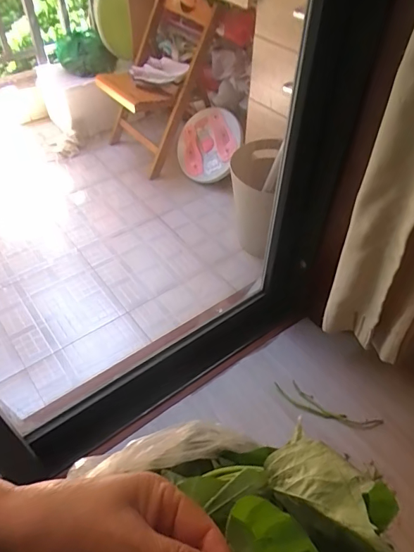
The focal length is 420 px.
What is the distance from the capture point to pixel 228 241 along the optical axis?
1.361 m

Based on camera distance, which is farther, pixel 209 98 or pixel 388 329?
pixel 209 98

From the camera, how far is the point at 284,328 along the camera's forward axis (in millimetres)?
1040

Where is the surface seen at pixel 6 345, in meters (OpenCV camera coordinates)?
(-0.532, 0.184, 1.112)

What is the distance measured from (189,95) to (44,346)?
3.660 feet

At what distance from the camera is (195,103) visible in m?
1.682

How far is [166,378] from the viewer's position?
3.020 feet

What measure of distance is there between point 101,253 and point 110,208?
0.267 meters

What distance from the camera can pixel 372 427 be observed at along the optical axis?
2.947ft

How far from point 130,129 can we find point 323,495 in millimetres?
1833

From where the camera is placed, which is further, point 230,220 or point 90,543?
point 230,220

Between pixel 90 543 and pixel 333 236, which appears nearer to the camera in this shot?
pixel 90 543

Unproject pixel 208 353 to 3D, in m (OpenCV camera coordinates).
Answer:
(0.004, 0.180, 0.978)

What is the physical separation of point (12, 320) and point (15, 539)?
105.8 cm

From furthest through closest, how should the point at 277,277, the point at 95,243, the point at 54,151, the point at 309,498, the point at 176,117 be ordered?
the point at 54,151, the point at 176,117, the point at 95,243, the point at 277,277, the point at 309,498

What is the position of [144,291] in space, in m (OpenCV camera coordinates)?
(-0.186, 0.047, 1.253)

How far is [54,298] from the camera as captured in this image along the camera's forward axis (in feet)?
4.048

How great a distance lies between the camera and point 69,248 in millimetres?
1348

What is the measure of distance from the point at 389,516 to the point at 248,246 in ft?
3.443

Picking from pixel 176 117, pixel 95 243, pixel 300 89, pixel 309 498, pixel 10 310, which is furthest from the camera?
pixel 176 117

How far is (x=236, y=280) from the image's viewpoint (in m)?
1.296

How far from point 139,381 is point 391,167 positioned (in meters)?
0.632

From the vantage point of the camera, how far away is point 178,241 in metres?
1.403
